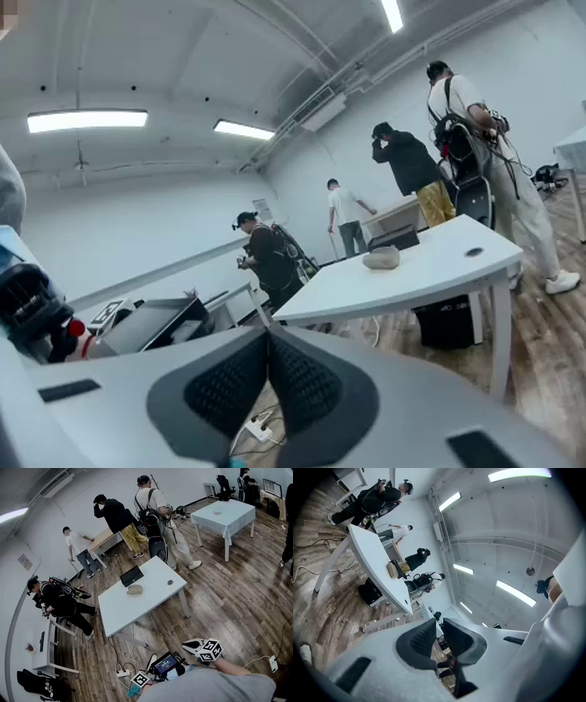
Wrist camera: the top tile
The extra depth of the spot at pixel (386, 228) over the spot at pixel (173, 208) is 0.86 m.
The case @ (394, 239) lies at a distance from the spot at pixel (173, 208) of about 3.30 m.
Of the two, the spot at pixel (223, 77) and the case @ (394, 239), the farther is the spot at pixel (223, 77).
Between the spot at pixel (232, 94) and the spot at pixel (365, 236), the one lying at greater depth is the spot at pixel (365, 236).
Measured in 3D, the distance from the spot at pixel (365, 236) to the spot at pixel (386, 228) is 0.49 m.
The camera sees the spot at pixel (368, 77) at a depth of 2.66 m.
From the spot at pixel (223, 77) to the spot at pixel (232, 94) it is 0.36 m.
